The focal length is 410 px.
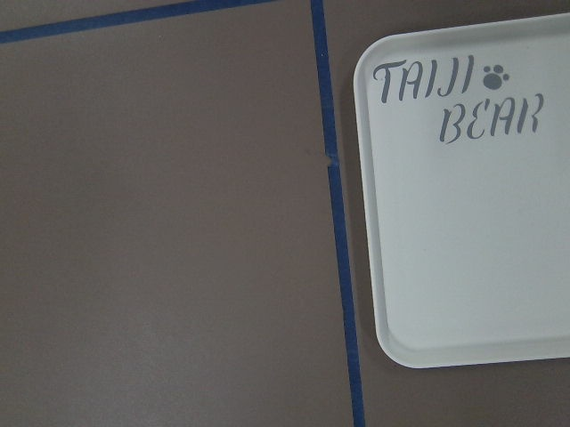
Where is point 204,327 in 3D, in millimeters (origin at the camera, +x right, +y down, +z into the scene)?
(-71, 98, 363)

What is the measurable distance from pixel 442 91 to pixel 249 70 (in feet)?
0.505

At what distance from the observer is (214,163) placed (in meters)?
0.348

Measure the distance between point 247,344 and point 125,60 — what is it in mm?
262

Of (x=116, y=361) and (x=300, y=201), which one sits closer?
(x=300, y=201)

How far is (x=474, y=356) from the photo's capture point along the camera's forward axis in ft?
1.123

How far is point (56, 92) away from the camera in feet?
1.156

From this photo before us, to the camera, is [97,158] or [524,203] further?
[97,158]

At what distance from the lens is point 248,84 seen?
33.9cm

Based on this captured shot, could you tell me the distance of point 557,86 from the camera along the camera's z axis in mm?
318

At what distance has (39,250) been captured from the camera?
36.8 cm

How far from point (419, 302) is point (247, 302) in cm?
14.4

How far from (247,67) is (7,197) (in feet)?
0.789

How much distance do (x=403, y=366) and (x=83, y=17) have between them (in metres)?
0.399

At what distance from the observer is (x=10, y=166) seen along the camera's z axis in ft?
1.189

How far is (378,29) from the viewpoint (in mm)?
326

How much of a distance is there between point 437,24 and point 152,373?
379mm

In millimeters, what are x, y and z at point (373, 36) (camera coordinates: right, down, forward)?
(69, -142, 327)

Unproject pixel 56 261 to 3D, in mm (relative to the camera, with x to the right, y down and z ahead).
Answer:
(-204, 41, 368)

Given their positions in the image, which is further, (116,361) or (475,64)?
(116,361)

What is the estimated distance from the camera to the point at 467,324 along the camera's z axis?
1.123 feet
